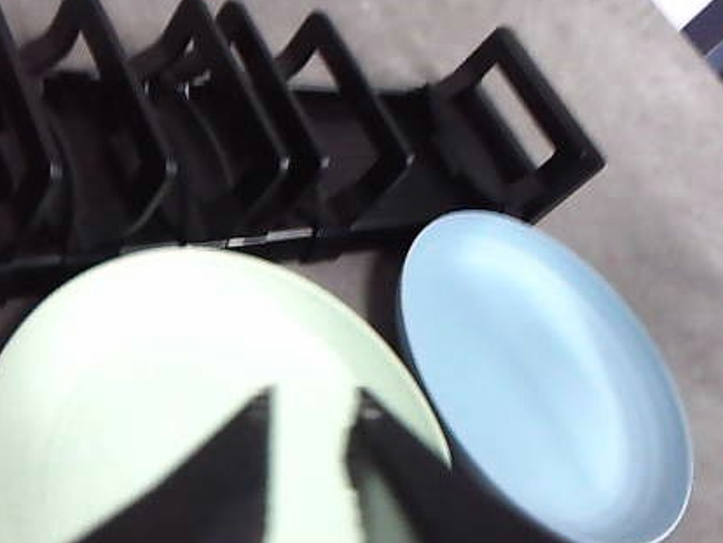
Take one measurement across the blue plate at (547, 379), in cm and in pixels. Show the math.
Actual size ≈ 19.9 cm
Edges: (423, 232), (671, 530)
Size in pixels = sqrt((671 - 423)^2 + (530 - 232)^2) = 388 px
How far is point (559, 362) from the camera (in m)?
0.474
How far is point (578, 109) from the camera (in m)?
0.698
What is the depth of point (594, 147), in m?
0.487
